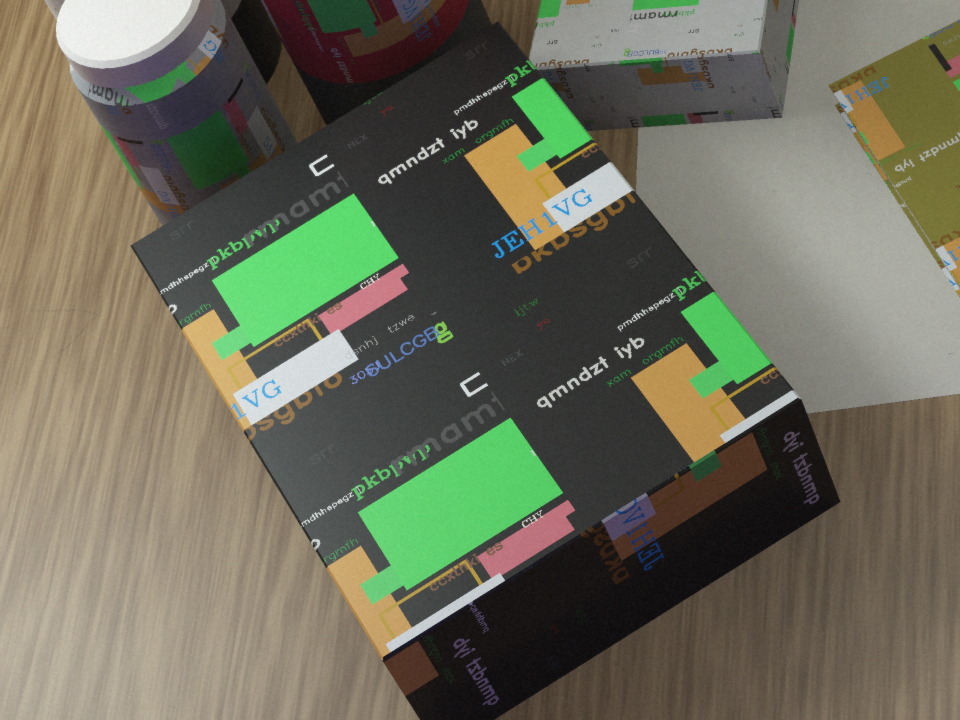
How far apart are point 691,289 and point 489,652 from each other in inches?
5.44

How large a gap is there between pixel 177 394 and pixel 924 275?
281 mm

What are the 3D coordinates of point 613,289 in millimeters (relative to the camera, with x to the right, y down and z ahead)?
(45, -24, 1020)

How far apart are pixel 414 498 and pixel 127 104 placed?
20.7 centimetres

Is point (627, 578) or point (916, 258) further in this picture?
point (916, 258)

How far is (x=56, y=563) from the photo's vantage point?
1.10m

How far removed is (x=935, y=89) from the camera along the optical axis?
109.5 cm

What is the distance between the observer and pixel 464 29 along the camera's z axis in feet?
3.78

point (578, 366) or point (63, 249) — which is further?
point (63, 249)

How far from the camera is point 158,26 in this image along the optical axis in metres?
1.09

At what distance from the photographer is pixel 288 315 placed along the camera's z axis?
105.7cm

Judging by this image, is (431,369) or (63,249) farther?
(63,249)

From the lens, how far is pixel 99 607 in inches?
42.79

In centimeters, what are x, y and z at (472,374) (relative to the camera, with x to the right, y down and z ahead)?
(-0.2, 0.5, 101.7)

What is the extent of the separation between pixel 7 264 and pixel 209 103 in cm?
13.7

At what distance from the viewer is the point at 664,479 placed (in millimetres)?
968

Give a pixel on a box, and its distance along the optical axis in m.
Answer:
[486, 380], 1.014 m

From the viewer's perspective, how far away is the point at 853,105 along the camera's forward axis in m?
1.10
